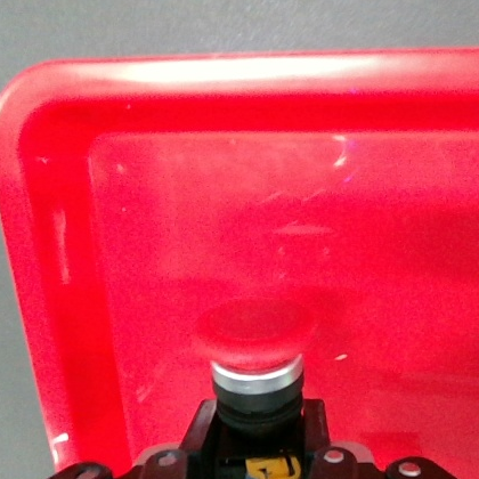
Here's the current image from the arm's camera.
Query: Hey, can you tell me if the red-capped button is wider than 7 cm? True or false?
Result: False
Query: The red tray at pixel (451, 201) is the destination. Which way should the red-capped button be pushed: left or right?
Result: Right
Query: To bring the red-capped button over to the red tray at pixel (451, 201), does the robot need to move it down or up in the image?
Result: Up
